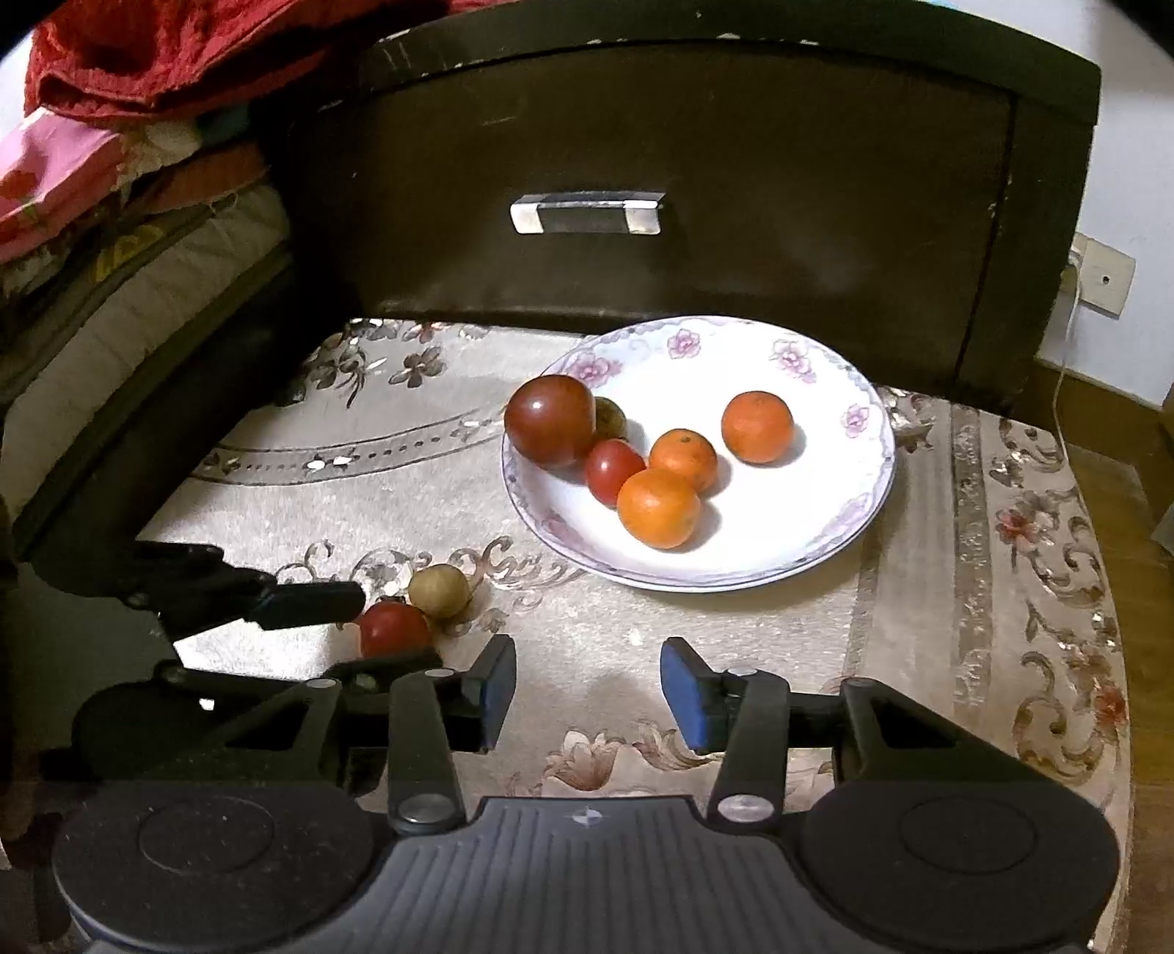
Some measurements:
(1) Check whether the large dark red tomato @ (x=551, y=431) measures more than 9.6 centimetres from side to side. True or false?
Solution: False
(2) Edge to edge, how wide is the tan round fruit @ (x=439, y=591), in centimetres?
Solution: 2.4 centimetres
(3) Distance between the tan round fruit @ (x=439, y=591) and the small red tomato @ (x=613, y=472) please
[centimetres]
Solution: 8.9 centimetres
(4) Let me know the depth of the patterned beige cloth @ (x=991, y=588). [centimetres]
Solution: 19.2 centimetres
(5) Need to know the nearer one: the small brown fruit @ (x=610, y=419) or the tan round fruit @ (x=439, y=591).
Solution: The tan round fruit
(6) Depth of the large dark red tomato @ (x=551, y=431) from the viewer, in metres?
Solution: 0.232 metres
